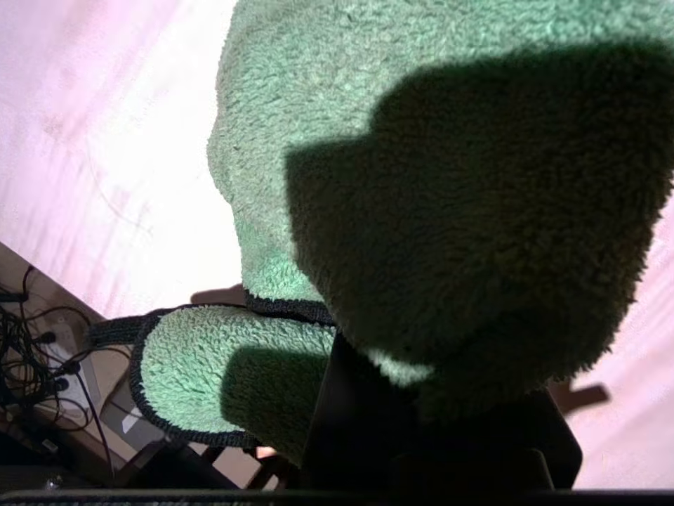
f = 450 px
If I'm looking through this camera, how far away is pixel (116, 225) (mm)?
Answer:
255
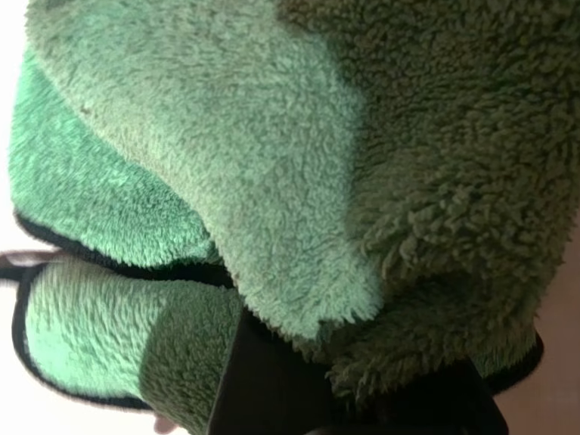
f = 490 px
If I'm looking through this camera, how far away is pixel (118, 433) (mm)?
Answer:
212
